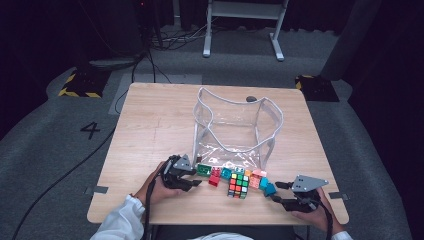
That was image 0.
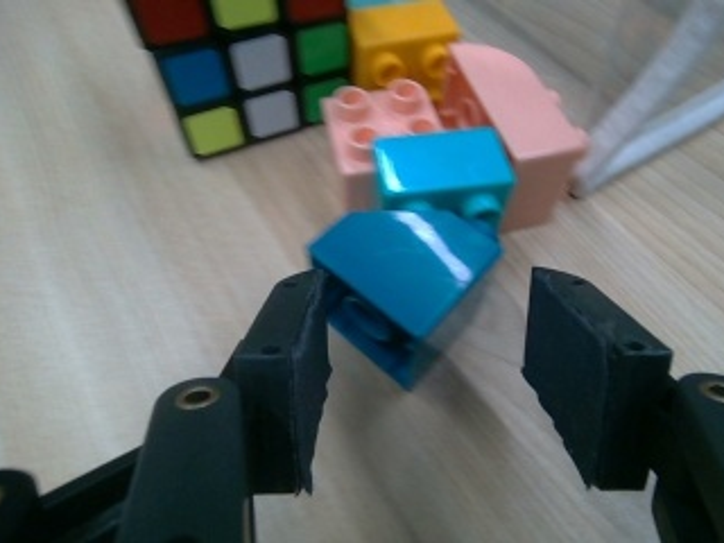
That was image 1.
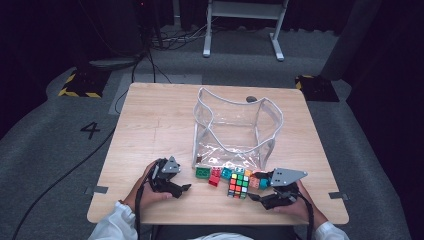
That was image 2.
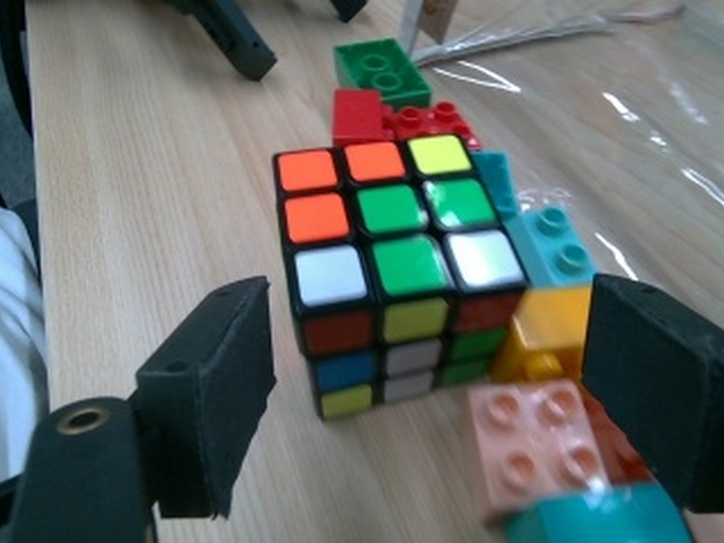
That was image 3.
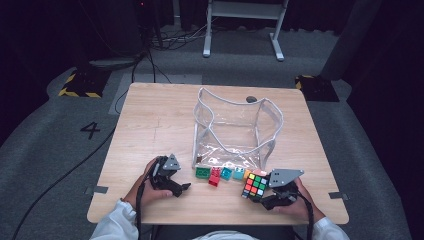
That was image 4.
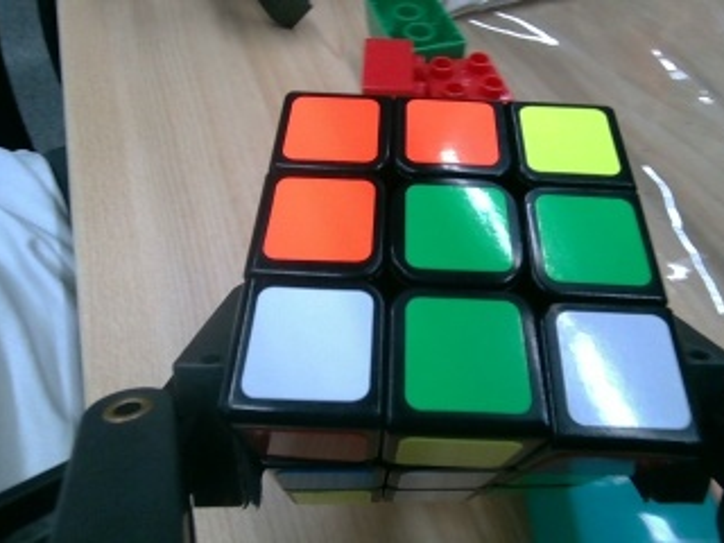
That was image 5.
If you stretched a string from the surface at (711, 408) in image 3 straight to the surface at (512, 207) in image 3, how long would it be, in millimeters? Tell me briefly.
Looks like 116 mm.
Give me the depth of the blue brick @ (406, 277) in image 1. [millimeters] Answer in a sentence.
The camera is 92 mm from the blue brick @ (406, 277) in image 1.
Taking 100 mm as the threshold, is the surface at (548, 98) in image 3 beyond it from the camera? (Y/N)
Y.
